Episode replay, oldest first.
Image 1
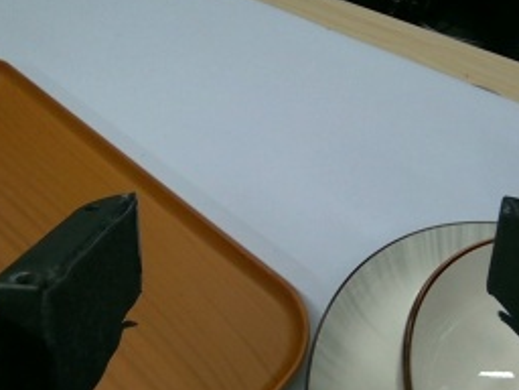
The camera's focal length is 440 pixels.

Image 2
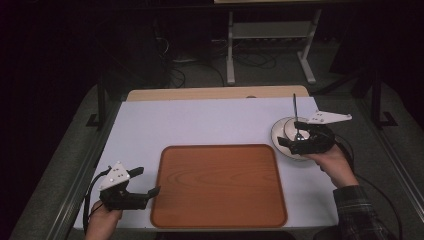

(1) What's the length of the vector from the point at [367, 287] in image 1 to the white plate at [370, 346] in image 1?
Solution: 1.0in
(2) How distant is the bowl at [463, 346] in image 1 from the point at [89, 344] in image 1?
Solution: 5.6in
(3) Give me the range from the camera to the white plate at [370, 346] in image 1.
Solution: 8.0in
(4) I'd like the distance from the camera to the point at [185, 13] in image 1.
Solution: 17.6in
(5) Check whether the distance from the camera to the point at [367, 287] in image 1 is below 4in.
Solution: no
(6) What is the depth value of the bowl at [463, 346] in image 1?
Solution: 6.5in
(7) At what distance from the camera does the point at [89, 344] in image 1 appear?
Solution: 2.9in
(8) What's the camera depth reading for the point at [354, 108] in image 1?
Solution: 13.1in
